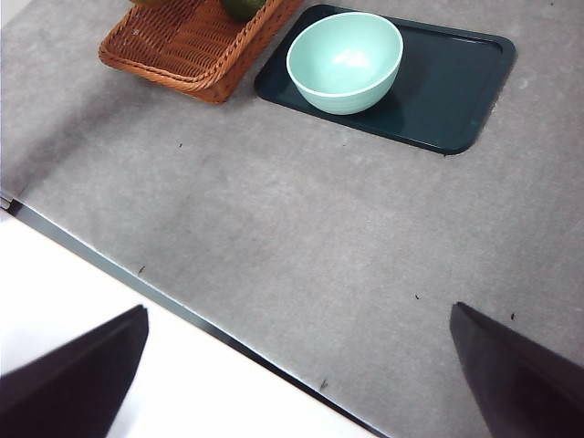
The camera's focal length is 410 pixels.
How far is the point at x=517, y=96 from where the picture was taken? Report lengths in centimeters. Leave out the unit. 42.3
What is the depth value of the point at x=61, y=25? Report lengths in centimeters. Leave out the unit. 66.5
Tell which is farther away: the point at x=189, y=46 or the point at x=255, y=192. point at x=189, y=46
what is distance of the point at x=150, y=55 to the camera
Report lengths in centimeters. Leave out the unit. 56.0
